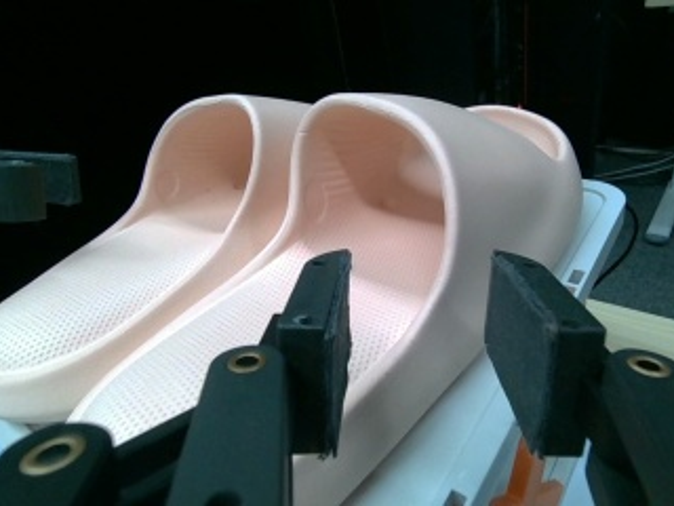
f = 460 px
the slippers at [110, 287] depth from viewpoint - 19.2 cm
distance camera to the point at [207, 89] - 125.5 cm
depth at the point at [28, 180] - 19.2 cm
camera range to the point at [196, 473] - 5.1 cm
